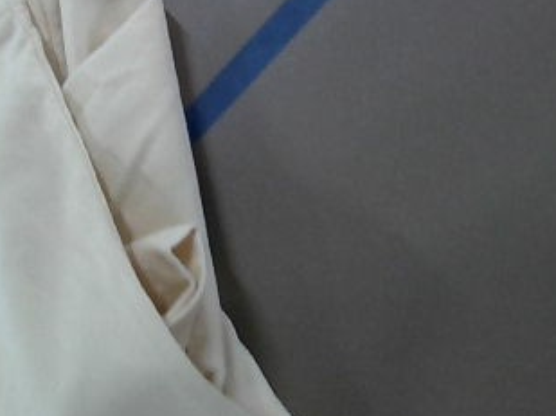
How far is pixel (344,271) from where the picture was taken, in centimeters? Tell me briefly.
The depth of pixel (344,271) is 23.9 cm.
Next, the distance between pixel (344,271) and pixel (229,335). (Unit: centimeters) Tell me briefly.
Between pixel (344,271) and pixel (229,335), the distance is 3.7 cm.
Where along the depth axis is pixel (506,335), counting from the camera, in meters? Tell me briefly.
Pixel (506,335) lies at roughly 0.229 m from the camera.
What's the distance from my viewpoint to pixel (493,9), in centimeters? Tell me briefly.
Measured from the camera, pixel (493,9) is 23.7 cm away.
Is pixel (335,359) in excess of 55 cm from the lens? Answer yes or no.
no
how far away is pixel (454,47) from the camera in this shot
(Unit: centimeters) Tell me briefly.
The camera sees pixel (454,47) at a depth of 23.8 cm.
